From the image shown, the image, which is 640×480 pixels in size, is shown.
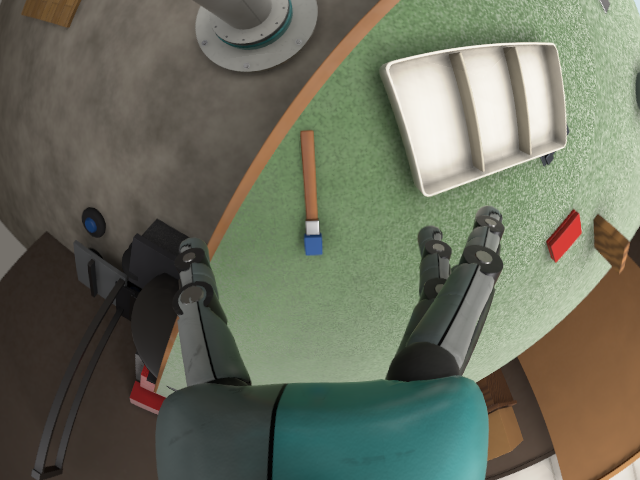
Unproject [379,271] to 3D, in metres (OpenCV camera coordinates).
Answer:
(0.089, 0.047, 0.352)

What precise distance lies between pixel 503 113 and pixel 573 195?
0.919 ft

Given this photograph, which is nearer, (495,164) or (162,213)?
(495,164)

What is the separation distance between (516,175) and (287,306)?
41.9 cm

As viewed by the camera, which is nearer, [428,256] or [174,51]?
[428,256]

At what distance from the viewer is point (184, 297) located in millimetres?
78

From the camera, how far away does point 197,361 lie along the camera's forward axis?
5.7 centimetres

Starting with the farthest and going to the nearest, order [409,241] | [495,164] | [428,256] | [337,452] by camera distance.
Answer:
[409,241], [495,164], [428,256], [337,452]

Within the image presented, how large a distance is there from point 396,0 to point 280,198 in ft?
0.870

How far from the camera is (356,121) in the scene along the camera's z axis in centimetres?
23.0

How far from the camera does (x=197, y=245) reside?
11.2 cm

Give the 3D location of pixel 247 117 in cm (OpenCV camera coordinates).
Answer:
(-30.0, -50.6, 87.8)

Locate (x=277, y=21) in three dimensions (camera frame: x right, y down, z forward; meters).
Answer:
(-0.141, -0.727, 0.560)

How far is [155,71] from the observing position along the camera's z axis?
0.699 meters

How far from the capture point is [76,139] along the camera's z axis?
785 millimetres

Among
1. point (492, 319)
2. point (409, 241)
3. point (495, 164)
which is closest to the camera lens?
point (495, 164)

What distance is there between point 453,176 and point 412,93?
0.111 metres

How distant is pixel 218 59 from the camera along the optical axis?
688 mm

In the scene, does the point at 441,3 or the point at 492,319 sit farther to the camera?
the point at 492,319

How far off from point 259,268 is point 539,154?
428mm

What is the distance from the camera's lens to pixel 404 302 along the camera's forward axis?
398 mm

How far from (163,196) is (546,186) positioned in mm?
1430

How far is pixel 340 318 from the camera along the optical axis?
0.414 meters
